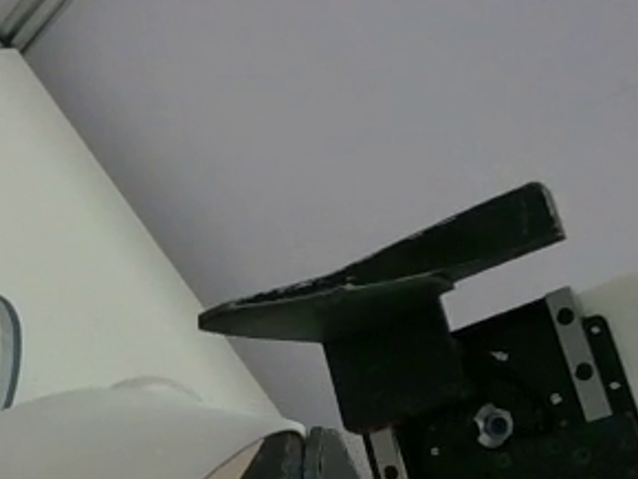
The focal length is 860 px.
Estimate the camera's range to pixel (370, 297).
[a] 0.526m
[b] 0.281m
b
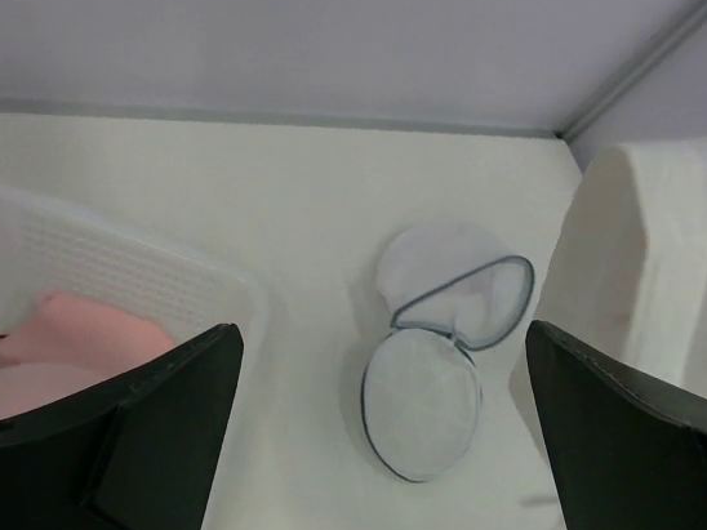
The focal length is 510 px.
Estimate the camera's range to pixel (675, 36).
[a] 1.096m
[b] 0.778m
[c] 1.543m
b
